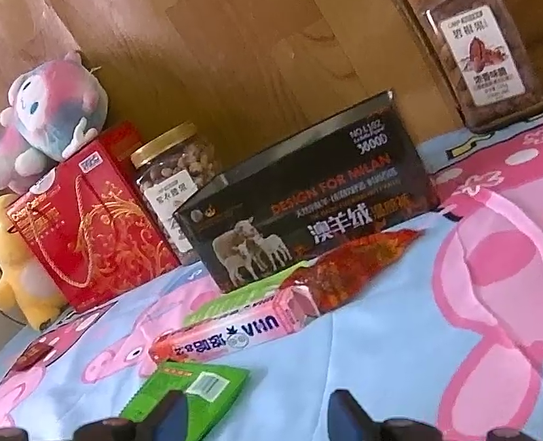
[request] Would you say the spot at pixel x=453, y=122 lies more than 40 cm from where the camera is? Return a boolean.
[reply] true
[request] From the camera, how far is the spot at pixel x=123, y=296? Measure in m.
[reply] It's roughly 0.604 m from the lens.
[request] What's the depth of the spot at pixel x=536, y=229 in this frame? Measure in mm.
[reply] Roughly 243 mm from the viewpoint.
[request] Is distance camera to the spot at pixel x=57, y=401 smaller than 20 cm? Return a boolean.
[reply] false
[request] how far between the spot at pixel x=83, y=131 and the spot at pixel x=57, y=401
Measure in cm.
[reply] About 34.3 cm, straight-line.
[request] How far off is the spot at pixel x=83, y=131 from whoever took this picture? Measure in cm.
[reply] Its depth is about 58.5 cm.
